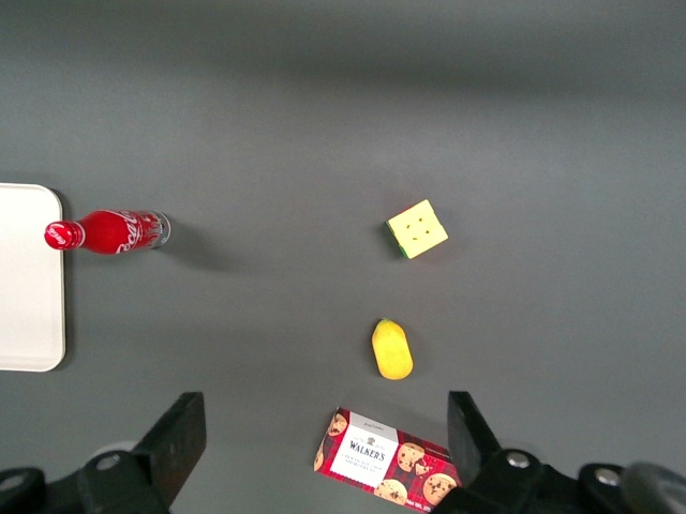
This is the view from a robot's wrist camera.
Work out how far the coke bottle at (107, 231) is from the camera's viewpoint. A rough figure will do.
Answer: 41 centimetres
When you look at this picture and think about how far things are from the camera, which would you say is nearer, the spot at pixel (83, 237) or the spot at pixel (459, 297)?
Answer: the spot at pixel (83, 237)
I'd like to know the distance between the coke bottle at (107, 231) and the spot at pixel (447, 61). A rough figure will do.
Answer: 46 centimetres
Estimate the distance from the camera to the spot at pixel (452, 296). A rough figure will do.
Answer: 58 centimetres
camera to the spot at pixel (447, 61) distance pls
A rough figure will do.
Answer: 55 centimetres
depth of the spot at pixel (184, 239)
A rough figure will do.
Answer: 58 centimetres
How far are the spot at pixel (269, 39) and the spot at pixel (83, 237) from each other? A rough figure will do.
Answer: 35 centimetres
Depth of the spot at pixel (548, 364) from the viewer? A rough figure will do.
Answer: 59 centimetres
